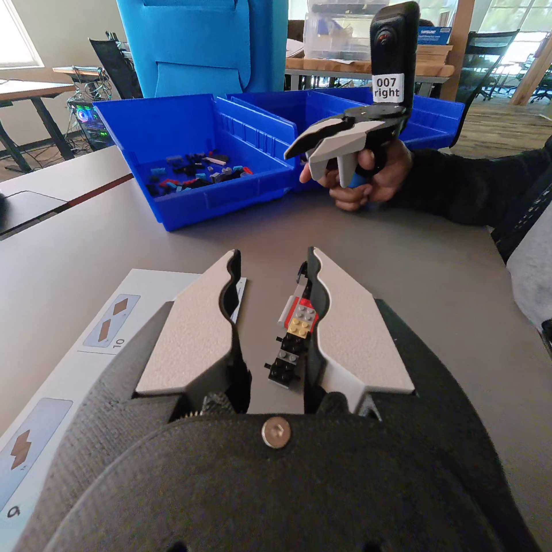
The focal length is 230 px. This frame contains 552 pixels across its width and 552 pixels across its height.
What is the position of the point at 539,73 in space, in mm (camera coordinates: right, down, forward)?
(4697, -3611, 4129)

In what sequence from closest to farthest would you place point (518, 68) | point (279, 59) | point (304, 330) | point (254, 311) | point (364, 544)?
point (364, 544) < point (304, 330) < point (254, 311) < point (279, 59) < point (518, 68)

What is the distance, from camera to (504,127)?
387.5 centimetres

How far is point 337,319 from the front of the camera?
84 mm

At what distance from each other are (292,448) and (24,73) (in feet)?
15.687

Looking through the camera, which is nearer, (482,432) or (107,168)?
(482,432)

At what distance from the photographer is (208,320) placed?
0.084 m

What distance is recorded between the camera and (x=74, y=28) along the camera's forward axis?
120.24 inches

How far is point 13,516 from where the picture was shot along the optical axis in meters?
0.120

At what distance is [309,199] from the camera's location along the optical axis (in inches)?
15.11

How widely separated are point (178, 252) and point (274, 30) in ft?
1.704

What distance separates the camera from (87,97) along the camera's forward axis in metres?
2.662

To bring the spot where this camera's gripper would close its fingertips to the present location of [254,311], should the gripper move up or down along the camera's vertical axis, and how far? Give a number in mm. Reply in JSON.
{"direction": "down", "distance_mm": 50}

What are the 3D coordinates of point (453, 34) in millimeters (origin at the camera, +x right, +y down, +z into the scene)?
(940, -1276, 1224)

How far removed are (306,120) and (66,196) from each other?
53.4cm

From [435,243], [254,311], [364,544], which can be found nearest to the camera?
[364,544]

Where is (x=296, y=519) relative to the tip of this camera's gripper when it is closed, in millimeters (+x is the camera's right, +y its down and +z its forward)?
(3, 58, -113)

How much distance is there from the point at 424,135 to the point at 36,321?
765 millimetres

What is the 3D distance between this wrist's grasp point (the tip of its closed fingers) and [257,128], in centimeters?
32.2

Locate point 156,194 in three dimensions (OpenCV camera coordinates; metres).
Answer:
(-0.192, -0.131, 0.372)

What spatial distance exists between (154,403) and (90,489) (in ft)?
0.060

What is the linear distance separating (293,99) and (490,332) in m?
0.596

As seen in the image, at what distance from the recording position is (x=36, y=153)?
286.4 cm

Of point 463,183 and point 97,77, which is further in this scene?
point 97,77

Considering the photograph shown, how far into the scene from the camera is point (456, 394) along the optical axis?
0.201ft

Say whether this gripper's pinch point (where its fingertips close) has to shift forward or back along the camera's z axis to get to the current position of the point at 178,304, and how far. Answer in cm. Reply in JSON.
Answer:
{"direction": "back", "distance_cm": 6.1}

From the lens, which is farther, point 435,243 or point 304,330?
point 435,243
